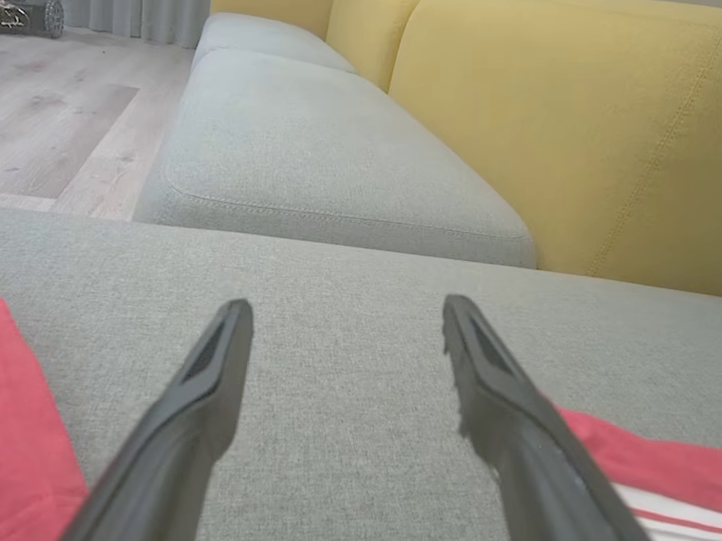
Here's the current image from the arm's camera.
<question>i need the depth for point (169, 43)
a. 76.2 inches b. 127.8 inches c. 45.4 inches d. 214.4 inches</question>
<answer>b</answer>
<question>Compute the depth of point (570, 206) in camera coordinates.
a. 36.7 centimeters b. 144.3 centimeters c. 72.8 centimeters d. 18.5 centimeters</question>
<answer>c</answer>
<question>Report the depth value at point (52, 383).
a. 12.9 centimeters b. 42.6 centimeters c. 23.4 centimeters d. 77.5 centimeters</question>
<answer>c</answer>
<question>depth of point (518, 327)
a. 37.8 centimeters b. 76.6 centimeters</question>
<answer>a</answer>
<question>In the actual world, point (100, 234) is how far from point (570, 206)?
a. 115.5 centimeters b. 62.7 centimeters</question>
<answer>b</answer>
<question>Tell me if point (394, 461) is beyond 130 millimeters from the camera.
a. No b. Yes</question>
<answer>b</answer>
